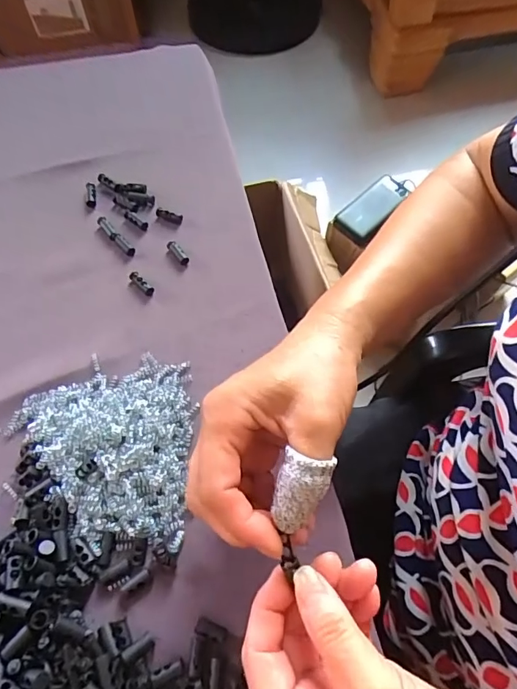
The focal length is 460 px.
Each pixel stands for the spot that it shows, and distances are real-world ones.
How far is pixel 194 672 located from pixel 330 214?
7.023 feet

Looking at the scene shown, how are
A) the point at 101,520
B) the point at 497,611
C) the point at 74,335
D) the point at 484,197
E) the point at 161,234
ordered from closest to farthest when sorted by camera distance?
the point at 497,611
the point at 101,520
the point at 484,197
the point at 74,335
the point at 161,234

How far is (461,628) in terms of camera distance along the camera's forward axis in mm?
282

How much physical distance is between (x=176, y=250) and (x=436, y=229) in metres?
0.210

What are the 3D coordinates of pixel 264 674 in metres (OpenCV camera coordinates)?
(0.003, 0.149, 0.209)

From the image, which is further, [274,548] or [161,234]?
[161,234]

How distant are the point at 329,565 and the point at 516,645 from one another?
0.110m

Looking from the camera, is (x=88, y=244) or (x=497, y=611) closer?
(x=497, y=611)

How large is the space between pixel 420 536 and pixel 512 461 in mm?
150

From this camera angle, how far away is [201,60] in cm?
54.4

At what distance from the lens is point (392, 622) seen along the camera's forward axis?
36.2cm

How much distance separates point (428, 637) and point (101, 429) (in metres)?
0.271

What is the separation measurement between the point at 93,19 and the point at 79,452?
1.799m

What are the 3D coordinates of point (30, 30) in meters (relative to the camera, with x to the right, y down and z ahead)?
(-0.676, -0.929, 1.375)

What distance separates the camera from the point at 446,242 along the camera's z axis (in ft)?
1.069

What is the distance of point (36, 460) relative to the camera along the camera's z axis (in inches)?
12.29

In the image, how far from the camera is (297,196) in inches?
34.86

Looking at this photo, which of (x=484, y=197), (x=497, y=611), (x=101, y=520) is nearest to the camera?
(x=497, y=611)

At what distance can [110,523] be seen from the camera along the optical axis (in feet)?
0.964

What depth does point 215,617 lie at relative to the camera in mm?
274

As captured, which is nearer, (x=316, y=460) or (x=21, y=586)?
(x=316, y=460)

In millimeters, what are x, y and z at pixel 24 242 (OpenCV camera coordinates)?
(-212, -92, 421)

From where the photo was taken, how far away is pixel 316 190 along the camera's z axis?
207.6cm
